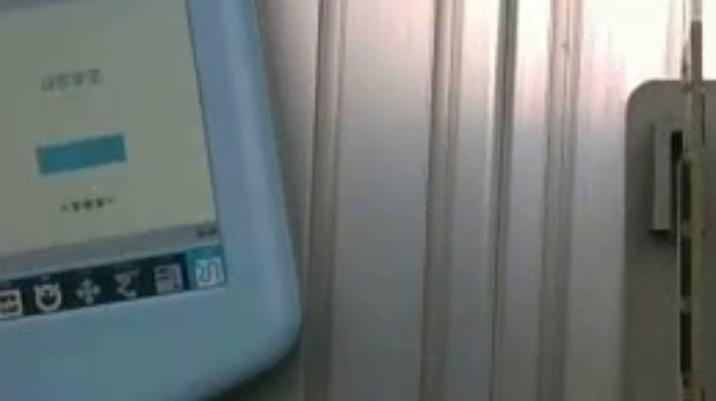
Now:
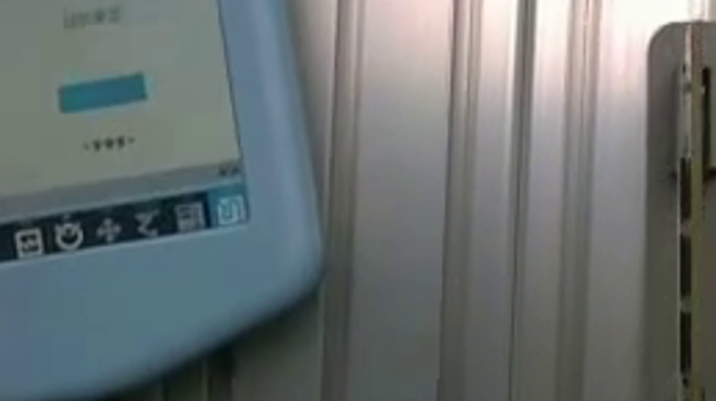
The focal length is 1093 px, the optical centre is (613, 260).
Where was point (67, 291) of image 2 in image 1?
[46, 353]
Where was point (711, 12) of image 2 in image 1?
[690, 68]
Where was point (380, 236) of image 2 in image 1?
[359, 293]
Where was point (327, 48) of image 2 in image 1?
[306, 106]
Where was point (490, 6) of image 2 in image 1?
[469, 64]
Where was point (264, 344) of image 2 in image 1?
[244, 400]
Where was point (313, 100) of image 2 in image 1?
[293, 158]
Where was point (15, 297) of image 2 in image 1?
out of view
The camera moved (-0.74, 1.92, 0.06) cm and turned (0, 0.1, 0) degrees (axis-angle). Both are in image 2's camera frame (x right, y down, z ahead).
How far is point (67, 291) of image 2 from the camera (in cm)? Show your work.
Same point in image 1: (46, 353)
Lens distortion: small
Corrected for the turn = (46, 353) rotated by (0, -0.1, 0) degrees = (44, 353)
Disparity in y = 353 - 291 = 62 px
Pixels from centre = 353 - 260 = 93 px
Depth = (focal length * move down - pixels from centre * move ahead) / disparity = (1093 * 1.92 - 93 * 0.06) / 62 = (2098.56 - 5.58) / 62 = 2092.98 / 62 = 33.8 cm
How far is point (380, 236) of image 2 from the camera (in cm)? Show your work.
Same point in image 1: (359, 293)
Lens distortion: small
Corrected for the turn = (359, 293) rotated by (0, -0.1, 0) degrees = (357, 293)
Disparity in y = 293 - 236 = 57 px
Pixels from centre = 293 - 260 = 33 px
Depth = (focal length * move down - pixels from centre * move ahead) / disparity = (1093 * 1.92 - 33 * 0.06) / 57 = (2098.56 - 1.98) / 57 = 2096.58 / 57 = 36.8 cm
